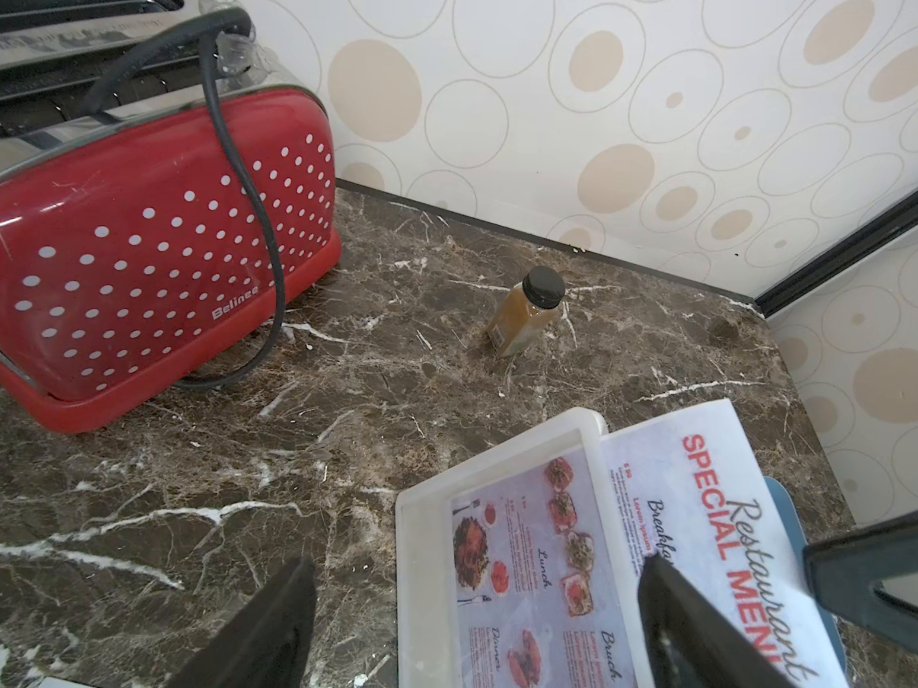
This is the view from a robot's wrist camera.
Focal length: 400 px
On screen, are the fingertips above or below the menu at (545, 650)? above
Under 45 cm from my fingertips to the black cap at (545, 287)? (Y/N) Y
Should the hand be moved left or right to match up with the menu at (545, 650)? right
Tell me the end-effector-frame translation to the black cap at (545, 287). 70 mm right, 35 mm down, 319 mm forward
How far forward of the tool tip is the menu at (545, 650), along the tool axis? 53 mm
